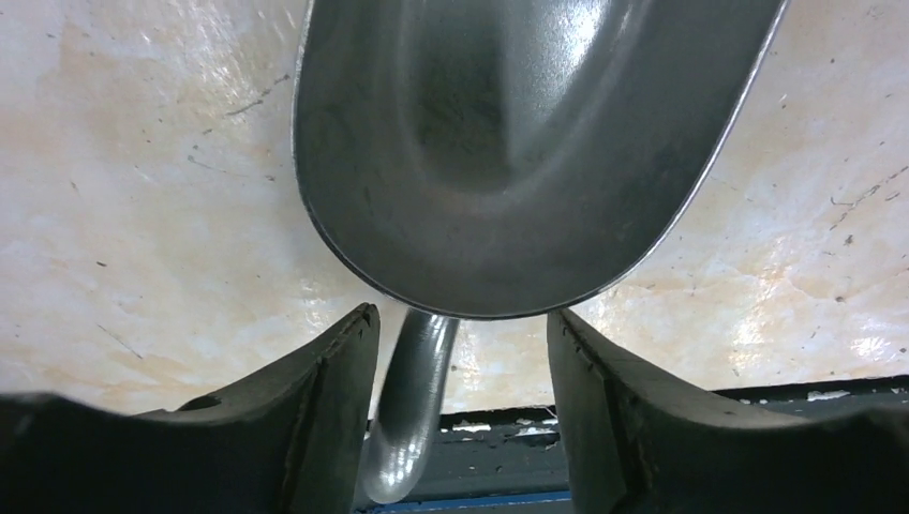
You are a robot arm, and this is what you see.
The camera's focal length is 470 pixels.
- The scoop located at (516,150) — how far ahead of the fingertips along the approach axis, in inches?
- Roughly 0.7 inches.
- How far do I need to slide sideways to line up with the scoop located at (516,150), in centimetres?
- Right by 1.4 centimetres.
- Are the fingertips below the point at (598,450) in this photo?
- No.
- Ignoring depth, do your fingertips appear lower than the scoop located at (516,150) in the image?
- Yes.
